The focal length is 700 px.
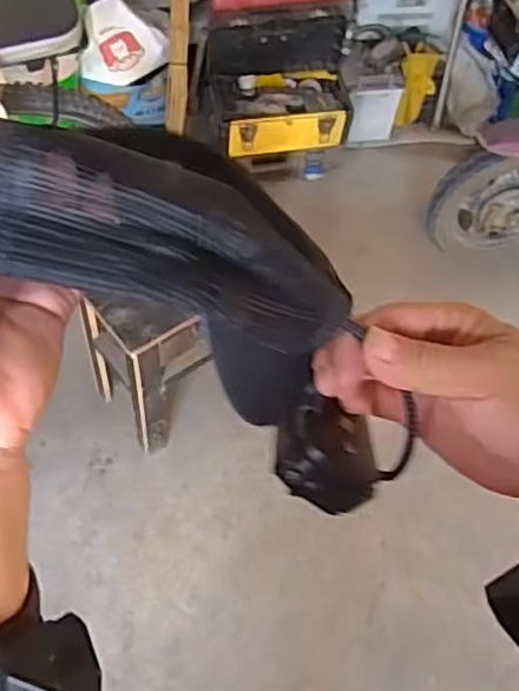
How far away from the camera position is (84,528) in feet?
4.52

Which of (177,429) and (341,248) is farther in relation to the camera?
(341,248)

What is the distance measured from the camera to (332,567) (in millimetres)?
1387

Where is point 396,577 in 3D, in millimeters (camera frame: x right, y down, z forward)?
(259, 443, 1380)

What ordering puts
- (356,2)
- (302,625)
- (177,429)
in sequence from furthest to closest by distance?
(356,2), (177,429), (302,625)

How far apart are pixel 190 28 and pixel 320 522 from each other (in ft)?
3.99

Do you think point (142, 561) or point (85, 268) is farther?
point (142, 561)

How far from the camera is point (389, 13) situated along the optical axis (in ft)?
6.48

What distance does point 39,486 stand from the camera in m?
1.45

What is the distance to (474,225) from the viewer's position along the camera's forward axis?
177.0 centimetres

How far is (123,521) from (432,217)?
3.279 ft

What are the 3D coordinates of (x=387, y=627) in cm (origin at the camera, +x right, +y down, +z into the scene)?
(23.4, 52.4, 134.0)

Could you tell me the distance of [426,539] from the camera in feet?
4.59

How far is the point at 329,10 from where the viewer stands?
1850mm

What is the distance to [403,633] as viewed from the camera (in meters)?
1.33

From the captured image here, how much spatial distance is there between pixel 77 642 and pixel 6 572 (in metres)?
0.04

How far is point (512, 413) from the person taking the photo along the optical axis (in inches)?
11.64

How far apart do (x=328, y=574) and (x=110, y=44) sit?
1293mm

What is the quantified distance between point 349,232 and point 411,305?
1.68 metres

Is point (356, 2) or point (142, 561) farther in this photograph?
point (356, 2)

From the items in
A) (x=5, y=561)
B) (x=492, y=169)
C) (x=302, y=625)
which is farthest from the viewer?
(x=492, y=169)

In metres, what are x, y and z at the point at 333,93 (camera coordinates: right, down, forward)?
(0.195, -0.680, 1.909)

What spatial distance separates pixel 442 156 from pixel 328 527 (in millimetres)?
1285
